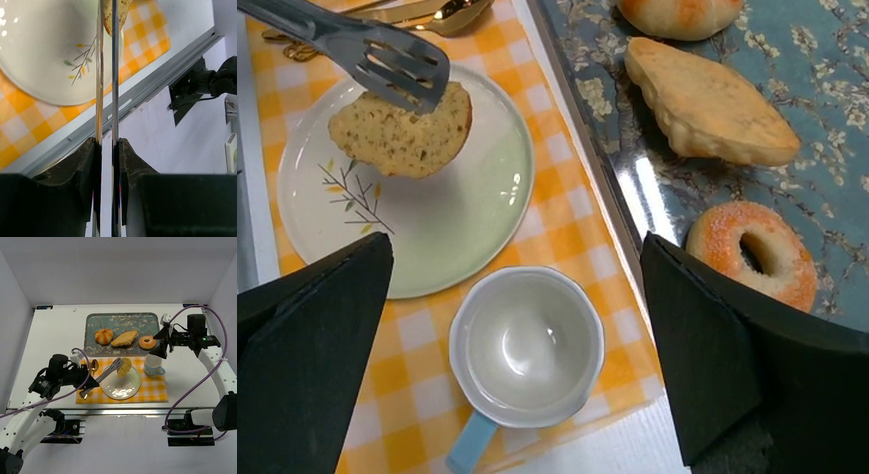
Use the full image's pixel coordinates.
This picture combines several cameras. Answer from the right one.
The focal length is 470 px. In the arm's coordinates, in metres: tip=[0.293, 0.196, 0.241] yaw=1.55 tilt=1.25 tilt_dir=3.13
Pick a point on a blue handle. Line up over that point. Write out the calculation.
Blue handle: at (472, 444)
Spot straight below the gripper: (526, 301)
Error right in the picture ≈ -0.027 m
Error up in the picture ≈ -0.074 m
Picture right, in the arm's axes = (cos(yaw), sin(yaw)) = (cos(1.55), sin(1.55)) = (0.021, 1.000)
Picture up, in the arm's axes = (-sin(yaw), cos(yaw)) = (-1.000, 0.021)
Move = error right × picture right + error up × picture up = -0.027 × (0.021, 1.000) + (-0.074) × (-1.000, 0.021) = (0.073, -0.029) m
Target = tip + move = (0.293, 0.196) + (0.073, -0.029) = (0.366, 0.167) m
Length of the move = √(0.073² + (-0.029)²) = 0.079 m
Lined up already (within 0.02 m)? 0.079 ≥ 0.02, so no
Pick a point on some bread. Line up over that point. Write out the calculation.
Bread: at (400, 132)
Spot straight below the gripper: (526, 301)
Error right in the picture ≈ -0.079 m
Error up in the picture ≈ 0.100 m
Picture right, in the arm's axes = (cos(yaw), sin(yaw)) = (cos(1.55), sin(1.55)) = (0.021, 1.000)
Picture up, in the arm's axes = (-sin(yaw), cos(yaw)) = (-1.000, 0.021)
Move = error right × picture right + error up × picture up = -0.079 × (0.021, 1.000) + 0.100 × (-1.000, 0.021) = (-0.102, -0.077) m
Target = tip + move = (0.293, 0.196) + (-0.102, -0.077) = (0.191, 0.119) m
Length of the move = √((-0.102)² + (-0.077)²) = 0.128 m
Lined up already (within 0.02 m)? 0.128 ≥ 0.02, so no
